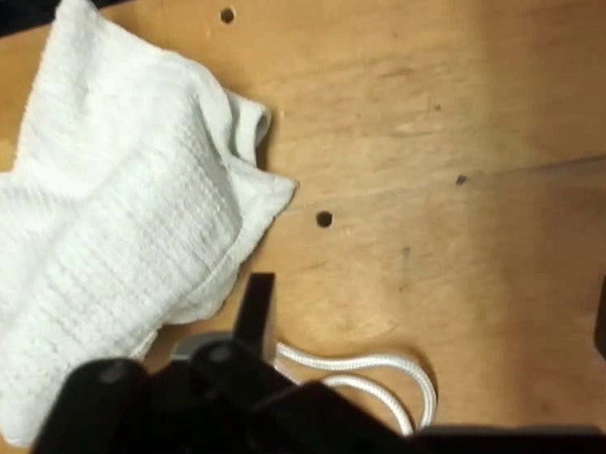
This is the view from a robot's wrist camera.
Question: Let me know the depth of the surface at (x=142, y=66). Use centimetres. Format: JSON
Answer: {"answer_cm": 32.9}

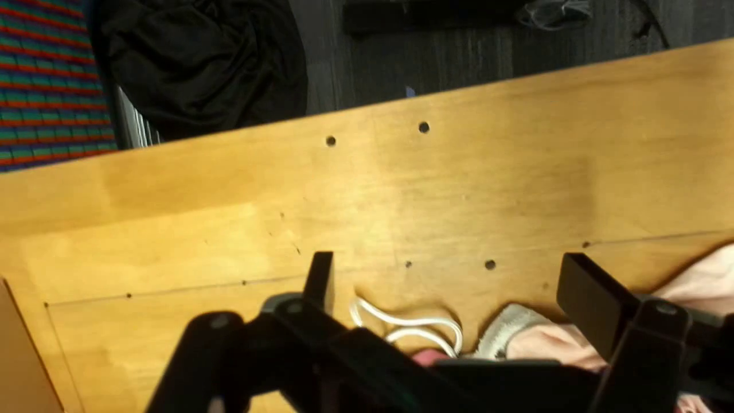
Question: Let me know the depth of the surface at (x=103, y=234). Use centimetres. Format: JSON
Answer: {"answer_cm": 41.8}

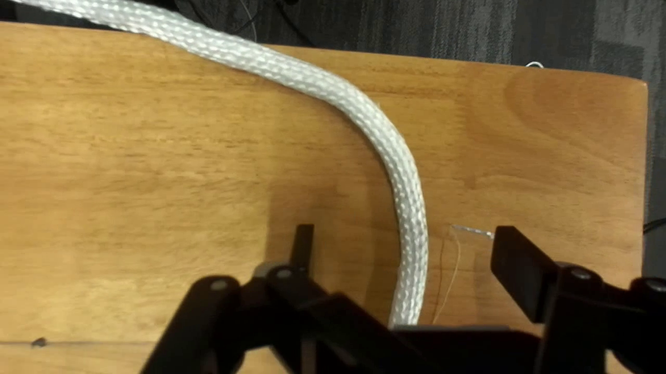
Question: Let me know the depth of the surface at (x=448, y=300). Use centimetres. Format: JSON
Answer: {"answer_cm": 19.2}

